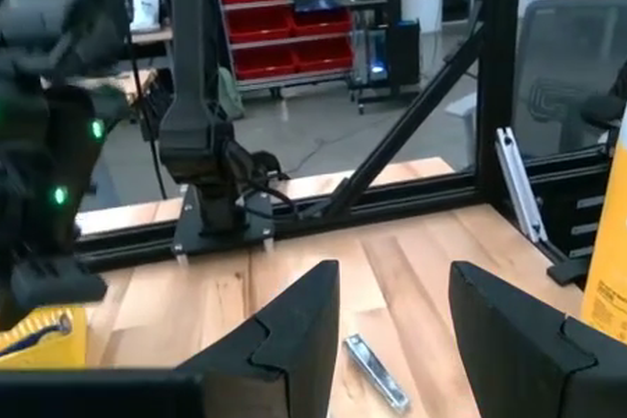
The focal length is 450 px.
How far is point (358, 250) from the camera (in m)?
0.550
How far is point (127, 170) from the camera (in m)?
3.021
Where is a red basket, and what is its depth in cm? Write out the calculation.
Position in the image: (266, 62)
Edges: (234, 66), (292, 58)
Size in the image = √((292 − 234)² + (66 − 58)²) = 59 px
Actual size ≈ 55.9 cm
Depth = focal length × actual size / size in the image = 450 × 55.9 / 59 = 426.4 cm
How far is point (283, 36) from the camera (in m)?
4.184
